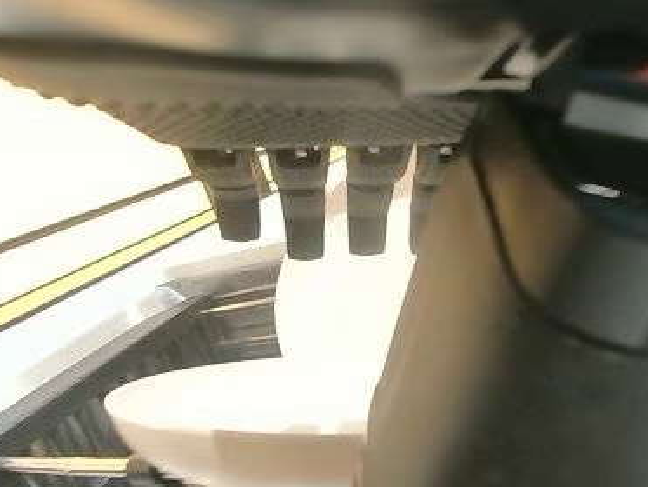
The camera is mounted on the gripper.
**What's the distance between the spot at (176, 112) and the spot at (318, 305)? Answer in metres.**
0.295 m

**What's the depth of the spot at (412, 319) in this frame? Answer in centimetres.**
6.9 cm

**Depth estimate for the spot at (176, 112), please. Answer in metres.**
0.079 m

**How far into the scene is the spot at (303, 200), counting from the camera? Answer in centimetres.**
14.7 cm

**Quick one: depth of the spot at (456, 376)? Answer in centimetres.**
6.1 cm

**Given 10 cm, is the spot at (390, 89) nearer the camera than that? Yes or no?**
yes

